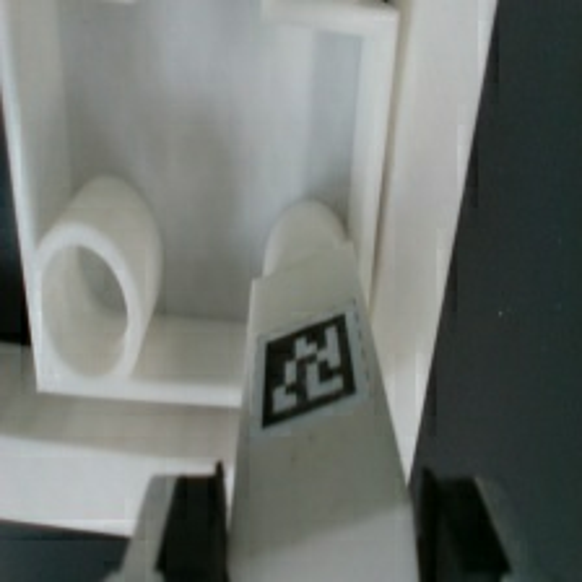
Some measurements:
From the look of it, the surface at (396, 313) is 5.0 inches from the camera.
The surface at (289, 123) is at a depth of 5.4 inches.
The surface at (245, 502) has a depth from the camera of 2.7 inches.
Seen from the camera, the surface at (562, 455) lies further off than the surface at (180, 203) by about 1.5 inches.
Measured from the camera, the surface at (287, 185) is 5.6 inches away.
